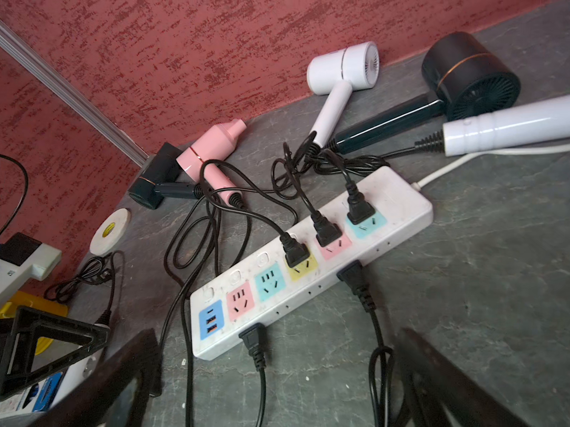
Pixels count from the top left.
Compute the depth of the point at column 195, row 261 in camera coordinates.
40.1cm
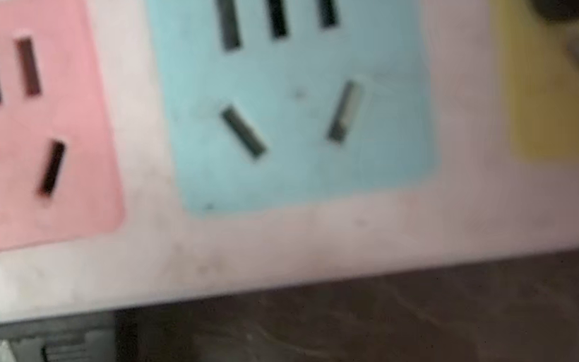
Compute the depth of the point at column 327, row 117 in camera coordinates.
6.6cm
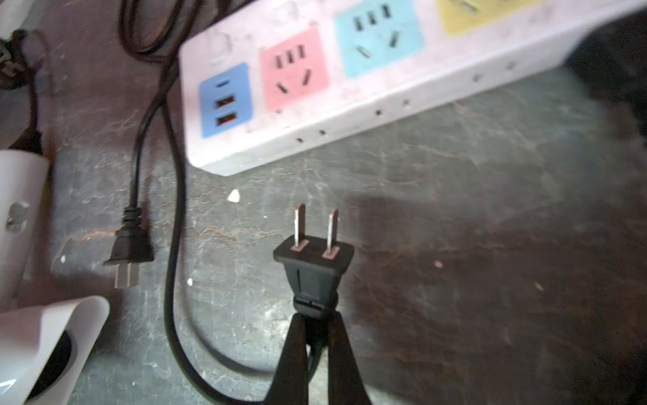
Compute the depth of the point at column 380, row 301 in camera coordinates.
11.5cm
